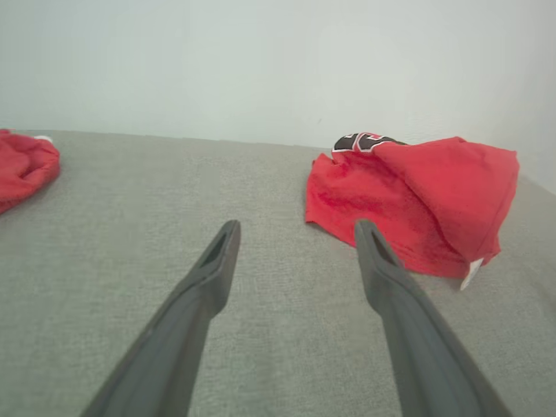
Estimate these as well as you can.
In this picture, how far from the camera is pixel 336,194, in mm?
About 296 mm from the camera.
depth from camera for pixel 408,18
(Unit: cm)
It's about 54.9 cm away.
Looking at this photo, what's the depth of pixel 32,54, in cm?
The camera is 47.8 cm from pixel 32,54.
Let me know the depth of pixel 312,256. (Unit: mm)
Pixel 312,256 sits about 252 mm away.
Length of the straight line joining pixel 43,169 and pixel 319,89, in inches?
About 19.7 in, straight-line.
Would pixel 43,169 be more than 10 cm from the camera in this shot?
yes
